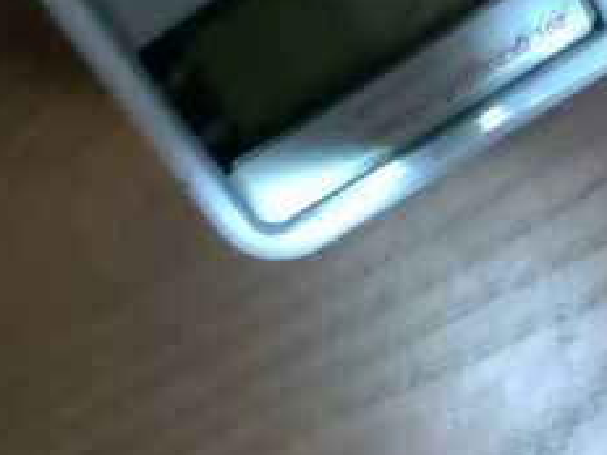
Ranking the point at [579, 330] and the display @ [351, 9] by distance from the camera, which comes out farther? the point at [579, 330]
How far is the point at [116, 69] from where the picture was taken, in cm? 13.6 cm
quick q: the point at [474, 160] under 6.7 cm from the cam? no
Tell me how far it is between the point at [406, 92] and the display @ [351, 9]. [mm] 16 mm
